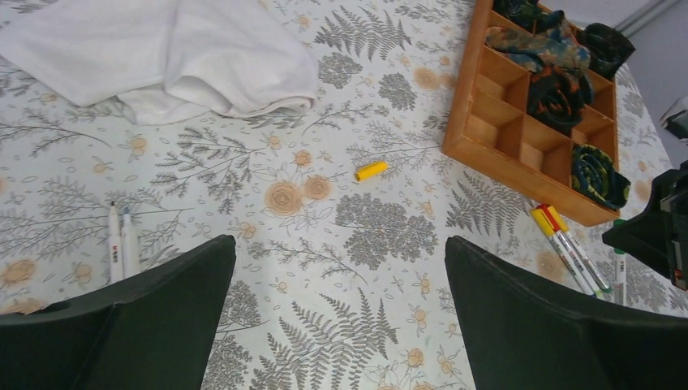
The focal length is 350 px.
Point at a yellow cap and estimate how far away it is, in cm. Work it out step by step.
Position in the image: (371, 170)
Opposite edges: (354, 177), (386, 164)
Size in pixels = sqrt((386 - 354)^2 + (177 - 164)^2) = 35 px
Real size: about 4.4 cm
Distance from the camera = focal length * real size / size in pixels = 350 * 4.4 / 35 = 44.0 cm
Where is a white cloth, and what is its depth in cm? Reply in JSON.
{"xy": [187, 57], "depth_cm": 33.7}
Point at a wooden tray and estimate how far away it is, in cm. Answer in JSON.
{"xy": [491, 152], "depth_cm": 44.3}
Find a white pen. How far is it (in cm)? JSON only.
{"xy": [115, 240], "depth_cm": 31.0}
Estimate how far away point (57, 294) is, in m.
0.291
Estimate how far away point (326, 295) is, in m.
0.363
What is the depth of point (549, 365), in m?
0.074
